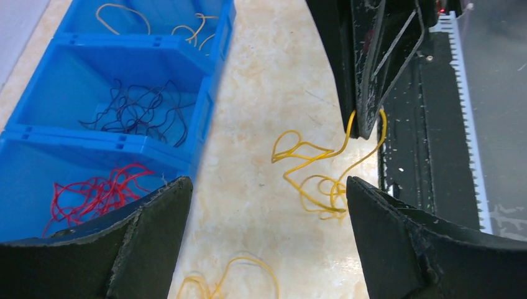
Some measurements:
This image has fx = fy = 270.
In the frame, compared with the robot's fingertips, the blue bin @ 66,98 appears higher.
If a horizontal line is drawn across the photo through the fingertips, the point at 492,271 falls below it.
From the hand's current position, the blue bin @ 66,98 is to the left.
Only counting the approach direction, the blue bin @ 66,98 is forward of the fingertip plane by 244 mm.
